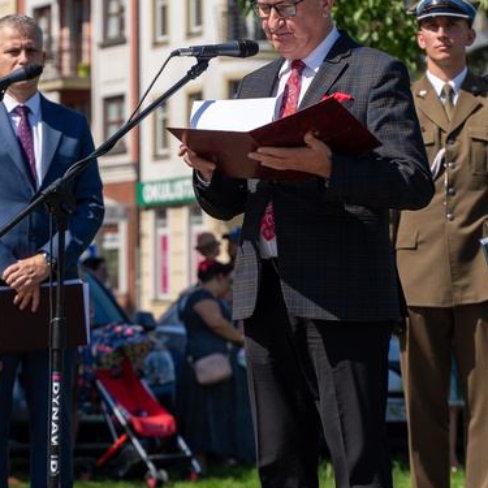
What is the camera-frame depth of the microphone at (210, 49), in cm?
487.3
